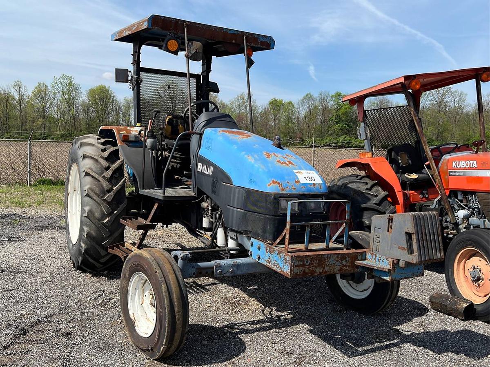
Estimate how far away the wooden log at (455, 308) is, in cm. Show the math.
Opposite edges: (429, 298), (475, 314)
Physical size ≈ 36.5 cm
Apparent size = sqrt((475 - 429)^2 + (314 - 298)^2) = 49 px
Focal length ≈ 420 px
Depth = focal length * physical size / apparent size = 420 * 36.5 / 49 = 312.9 cm
